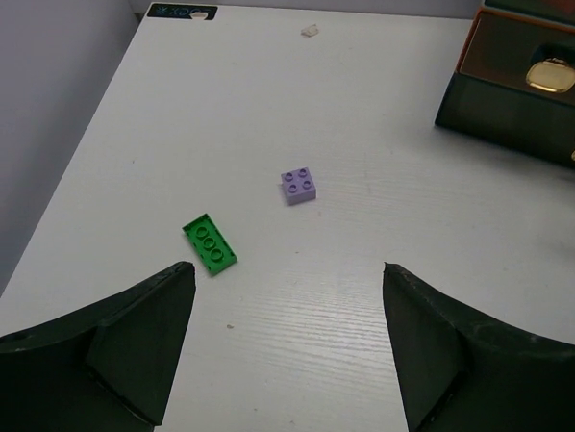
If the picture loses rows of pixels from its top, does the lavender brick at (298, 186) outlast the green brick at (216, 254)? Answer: no
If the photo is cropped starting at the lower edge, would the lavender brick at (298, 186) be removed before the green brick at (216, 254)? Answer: no
